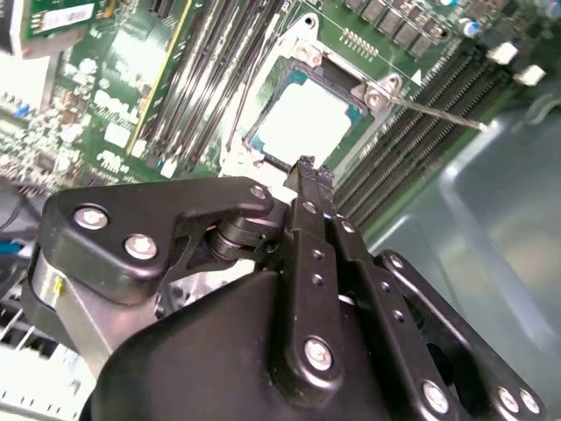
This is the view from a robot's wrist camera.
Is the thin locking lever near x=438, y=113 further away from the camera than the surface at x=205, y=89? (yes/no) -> No
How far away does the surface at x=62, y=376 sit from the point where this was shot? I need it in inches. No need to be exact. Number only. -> 9
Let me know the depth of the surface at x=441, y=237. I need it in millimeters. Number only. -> 199
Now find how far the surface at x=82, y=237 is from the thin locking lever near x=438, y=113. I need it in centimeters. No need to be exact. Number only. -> 15
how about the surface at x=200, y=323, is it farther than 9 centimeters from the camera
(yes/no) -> No
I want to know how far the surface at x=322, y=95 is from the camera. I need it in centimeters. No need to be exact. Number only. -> 19
